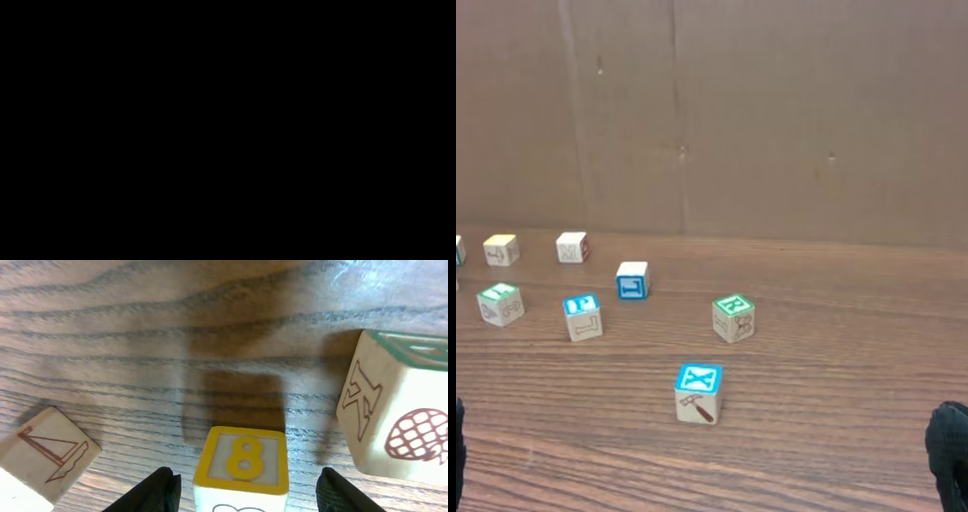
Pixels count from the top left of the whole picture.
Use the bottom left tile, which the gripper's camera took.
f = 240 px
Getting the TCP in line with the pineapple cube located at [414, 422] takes thirty-nine millimetres to the right and forty-four millimetres up.
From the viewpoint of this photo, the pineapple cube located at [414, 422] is fifty-two millimetres away.
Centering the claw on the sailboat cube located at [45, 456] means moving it seventy-four millimetres to the left and ten millimetres up.
